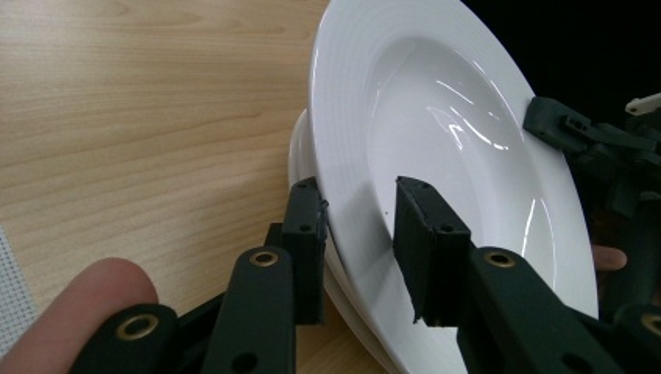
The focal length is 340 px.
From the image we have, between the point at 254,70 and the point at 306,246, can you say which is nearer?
the point at 306,246

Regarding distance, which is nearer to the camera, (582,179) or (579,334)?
(579,334)

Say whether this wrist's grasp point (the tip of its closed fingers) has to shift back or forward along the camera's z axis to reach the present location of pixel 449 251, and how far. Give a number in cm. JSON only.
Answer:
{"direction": "back", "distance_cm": 3.9}

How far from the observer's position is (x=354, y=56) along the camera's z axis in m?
0.122

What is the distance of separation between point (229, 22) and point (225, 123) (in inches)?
4.51

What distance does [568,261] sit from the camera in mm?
199

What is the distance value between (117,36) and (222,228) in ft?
0.434

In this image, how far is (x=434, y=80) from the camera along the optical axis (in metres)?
0.193

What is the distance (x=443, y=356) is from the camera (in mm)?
101

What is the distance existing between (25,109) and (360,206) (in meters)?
0.152

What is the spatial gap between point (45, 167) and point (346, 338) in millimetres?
153

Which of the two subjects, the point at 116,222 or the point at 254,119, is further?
the point at 254,119

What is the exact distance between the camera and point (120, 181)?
150 mm

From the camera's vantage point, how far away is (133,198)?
14.9 cm

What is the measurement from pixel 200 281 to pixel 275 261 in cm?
9.2

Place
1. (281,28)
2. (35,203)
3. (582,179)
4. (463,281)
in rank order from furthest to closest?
1. (281,28)
2. (582,179)
3. (35,203)
4. (463,281)

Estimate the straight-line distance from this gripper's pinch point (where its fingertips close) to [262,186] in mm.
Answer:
94

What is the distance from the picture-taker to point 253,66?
25.4cm

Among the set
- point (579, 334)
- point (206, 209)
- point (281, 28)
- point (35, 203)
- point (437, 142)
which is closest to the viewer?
point (579, 334)

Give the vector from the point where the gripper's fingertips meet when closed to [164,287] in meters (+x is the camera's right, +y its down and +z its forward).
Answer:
(-0.077, 0.033, 0.023)

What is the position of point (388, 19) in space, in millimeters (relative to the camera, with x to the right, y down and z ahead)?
(26, -76, 153)

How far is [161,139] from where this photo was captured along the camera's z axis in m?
0.174

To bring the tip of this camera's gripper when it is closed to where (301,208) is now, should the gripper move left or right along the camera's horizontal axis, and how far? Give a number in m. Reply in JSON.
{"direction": "left", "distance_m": 0.017}

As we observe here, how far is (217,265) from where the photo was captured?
0.154 metres

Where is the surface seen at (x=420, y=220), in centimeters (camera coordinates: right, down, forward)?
(2.1, 0.8, 8.1)

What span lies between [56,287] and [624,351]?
15.7cm

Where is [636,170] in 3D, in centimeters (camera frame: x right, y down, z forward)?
(19.3, -1.1, 21.2)
